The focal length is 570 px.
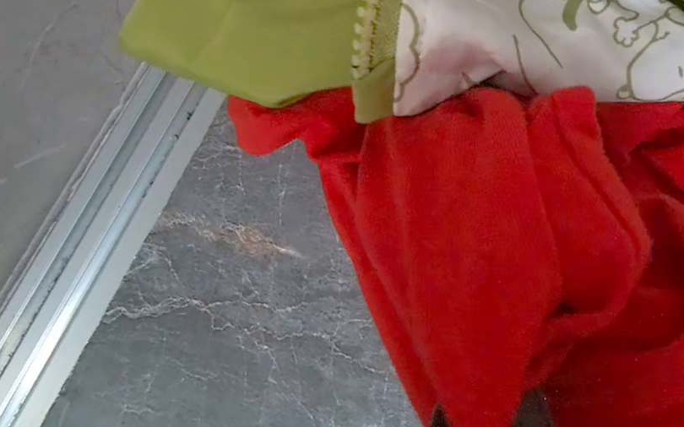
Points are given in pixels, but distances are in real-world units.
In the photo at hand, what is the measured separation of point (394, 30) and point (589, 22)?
0.173ft

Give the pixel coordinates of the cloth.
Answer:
(558, 257)

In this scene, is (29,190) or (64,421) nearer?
(64,421)

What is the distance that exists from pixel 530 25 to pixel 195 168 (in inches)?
7.86

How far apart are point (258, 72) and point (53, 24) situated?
0.637 feet

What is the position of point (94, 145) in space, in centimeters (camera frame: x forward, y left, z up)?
(37.2, 13.6, 4.1)

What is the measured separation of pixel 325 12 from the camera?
15.1 centimetres

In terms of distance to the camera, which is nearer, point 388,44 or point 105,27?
point 388,44

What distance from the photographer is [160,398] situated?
29.4 cm

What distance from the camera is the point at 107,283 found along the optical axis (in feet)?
1.009

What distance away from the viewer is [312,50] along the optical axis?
0.505ft

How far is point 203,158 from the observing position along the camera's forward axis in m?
0.298

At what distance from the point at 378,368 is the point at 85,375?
0.130 meters

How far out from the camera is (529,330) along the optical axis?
0.291 ft

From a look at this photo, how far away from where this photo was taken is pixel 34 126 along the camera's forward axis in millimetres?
335

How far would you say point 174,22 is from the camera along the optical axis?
0.167m

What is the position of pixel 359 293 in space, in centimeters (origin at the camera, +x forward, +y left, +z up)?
(27.0, -1.0, -3.1)

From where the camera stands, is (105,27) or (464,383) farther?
(105,27)
